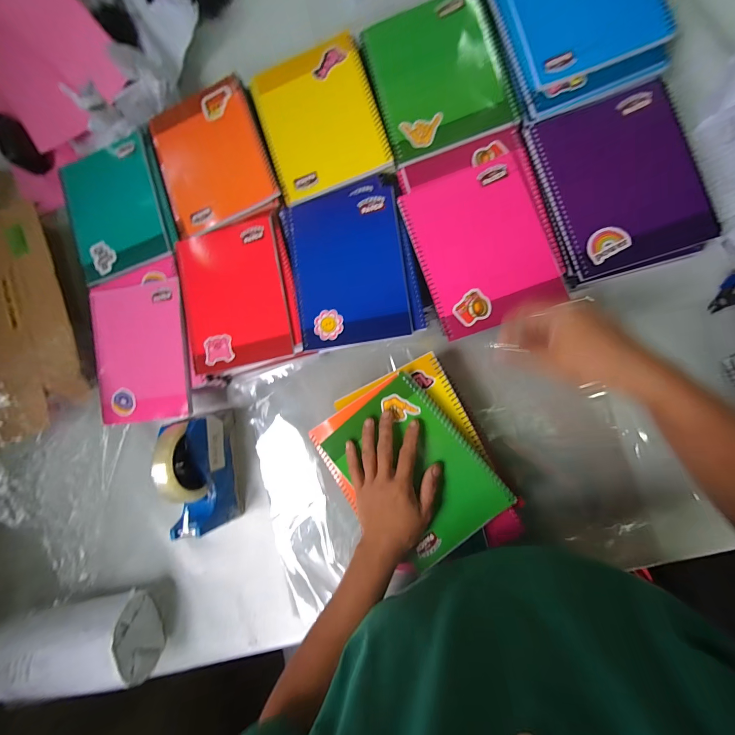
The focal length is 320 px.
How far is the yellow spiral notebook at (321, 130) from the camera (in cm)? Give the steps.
Endpoints: (299, 54), (343, 186)
Real size ≈ 19.3 cm
Size in the image = sqrt((343 - 299)^2 + (186 - 54)^2) = 139 px
Distance = focal length * real size / size in the image = 320 * 19.3 / 139 = 44.4 cm
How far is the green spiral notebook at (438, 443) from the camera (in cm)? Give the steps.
Endpoints: (351, 403), (469, 539)
Real size ≈ 22.1 cm
Size in the image = sqrt((469 - 351)^2 + (539 - 403)^2) = 180 px
Distance = focal length * real size / size in the image = 320 * 22.1 / 180 = 39.3 cm
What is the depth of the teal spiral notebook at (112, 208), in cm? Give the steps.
Endpoints: (98, 150), (135, 268)
Real size ≈ 18.8 cm
Size in the image = sqrt((135 - 98)^2 + (268 - 150)^2) = 124 px
Distance = focal length * real size / size in the image = 320 * 18.8 / 124 = 48.5 cm
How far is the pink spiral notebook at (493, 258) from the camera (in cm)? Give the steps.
Endpoints: (445, 176), (499, 324)
Real size ≈ 19.4 cm
Size in the image = sqrt((499 - 445)^2 + (324 - 176)^2) = 158 px
Distance = focal length * real size / size in the image = 320 * 19.4 / 158 = 39.3 cm
